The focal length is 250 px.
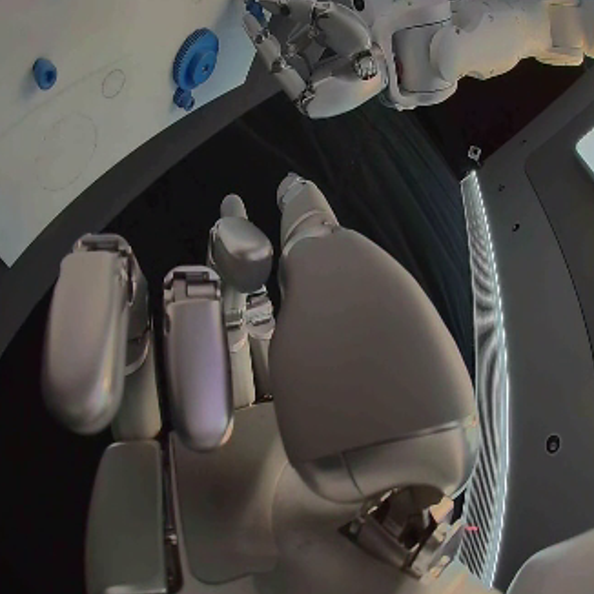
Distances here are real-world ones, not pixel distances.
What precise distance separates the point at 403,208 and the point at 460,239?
104.8 centimetres

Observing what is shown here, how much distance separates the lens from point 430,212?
1.622m

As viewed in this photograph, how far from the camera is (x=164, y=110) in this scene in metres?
0.223

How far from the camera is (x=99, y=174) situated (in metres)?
0.189

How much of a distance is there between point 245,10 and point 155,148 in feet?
0.626

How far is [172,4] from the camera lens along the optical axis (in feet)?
0.413

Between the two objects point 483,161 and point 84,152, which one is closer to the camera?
point 84,152

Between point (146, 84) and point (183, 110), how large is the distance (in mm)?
92

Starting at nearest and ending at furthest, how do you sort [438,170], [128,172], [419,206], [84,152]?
[84,152] → [128,172] → [419,206] → [438,170]

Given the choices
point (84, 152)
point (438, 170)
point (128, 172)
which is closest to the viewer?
point (84, 152)

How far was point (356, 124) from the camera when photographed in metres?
1.234

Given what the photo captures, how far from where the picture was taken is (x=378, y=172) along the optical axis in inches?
49.03

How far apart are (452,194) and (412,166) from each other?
960 millimetres

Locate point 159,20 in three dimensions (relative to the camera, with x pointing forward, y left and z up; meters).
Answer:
(0.128, 0.116, 0.179)

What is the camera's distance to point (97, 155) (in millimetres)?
172

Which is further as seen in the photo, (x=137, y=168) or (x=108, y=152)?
(x=137, y=168)

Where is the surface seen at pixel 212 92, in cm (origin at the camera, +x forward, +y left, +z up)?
(28.6, 12.3, 23.3)

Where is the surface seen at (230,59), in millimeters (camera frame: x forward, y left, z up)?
(263, 93, 261)

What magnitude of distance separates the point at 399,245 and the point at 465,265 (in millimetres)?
1175

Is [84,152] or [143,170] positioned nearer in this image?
[84,152]

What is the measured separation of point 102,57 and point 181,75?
0.099 meters

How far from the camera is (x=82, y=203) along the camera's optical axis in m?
0.201

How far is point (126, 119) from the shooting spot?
179mm
